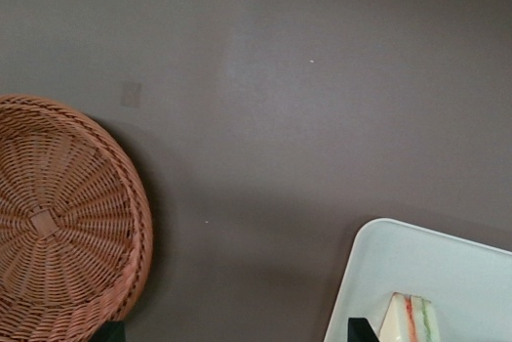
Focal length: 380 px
Q1. From this vantage point, how far off is the reddish-brown wicker basket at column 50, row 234?
A1. About 46.0 centimeters.

Q2. How far must the arm move sideways so the gripper is aligned with the reddish-brown wicker basket?
A2. Should be 24.5 centimeters to the left.

